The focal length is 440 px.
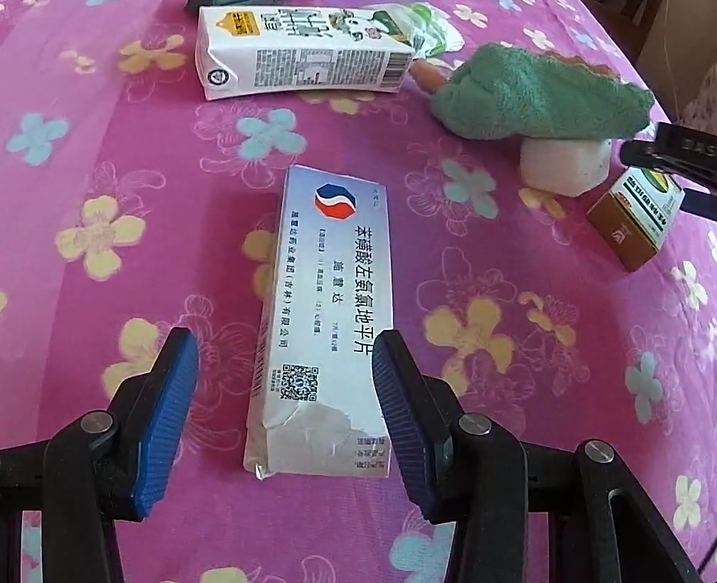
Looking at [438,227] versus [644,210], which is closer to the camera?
[438,227]

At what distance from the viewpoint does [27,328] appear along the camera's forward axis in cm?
13.7

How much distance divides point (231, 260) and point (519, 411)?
0.466ft

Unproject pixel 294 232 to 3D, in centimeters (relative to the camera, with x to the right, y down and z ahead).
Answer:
(-2.5, -2.3, 16.7)

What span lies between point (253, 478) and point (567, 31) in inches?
21.03

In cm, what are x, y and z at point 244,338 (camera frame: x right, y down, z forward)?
(-4.3, 1.9, 16.4)

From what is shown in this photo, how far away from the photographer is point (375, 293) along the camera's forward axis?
167 millimetres

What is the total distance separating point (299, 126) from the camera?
22.0cm

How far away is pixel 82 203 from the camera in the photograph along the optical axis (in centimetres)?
16.6

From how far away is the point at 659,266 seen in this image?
0.26 meters

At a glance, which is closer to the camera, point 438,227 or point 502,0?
point 438,227

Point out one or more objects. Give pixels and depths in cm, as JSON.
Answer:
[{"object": "green cloth", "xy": [538, 96], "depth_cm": 20.3}, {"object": "crumpled green wrapper", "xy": [422, 24], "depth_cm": 26.5}, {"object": "milk carton", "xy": [303, 52], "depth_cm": 20.0}, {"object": "brown-sided box", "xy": [638, 212], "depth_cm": 23.0}, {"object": "white medicine box", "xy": [325, 321], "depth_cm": 15.6}]

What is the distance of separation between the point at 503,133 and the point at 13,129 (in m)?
0.27

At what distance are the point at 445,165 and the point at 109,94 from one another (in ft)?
0.64

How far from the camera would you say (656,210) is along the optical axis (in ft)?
0.79

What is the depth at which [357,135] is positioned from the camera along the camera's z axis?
227mm

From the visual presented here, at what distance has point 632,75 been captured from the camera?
0.42 meters
